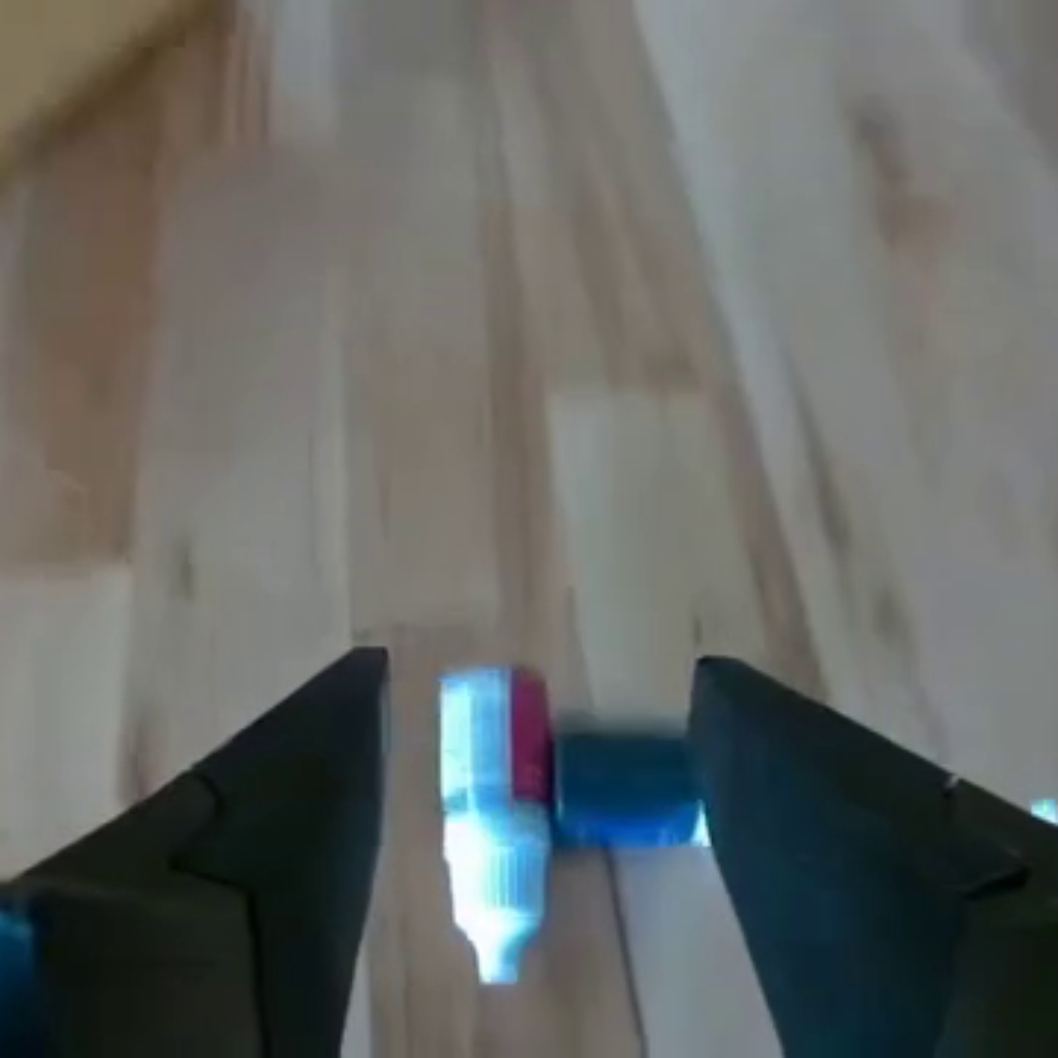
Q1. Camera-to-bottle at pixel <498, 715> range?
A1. 16 centimetres

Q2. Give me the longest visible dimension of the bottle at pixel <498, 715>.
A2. 5 centimetres

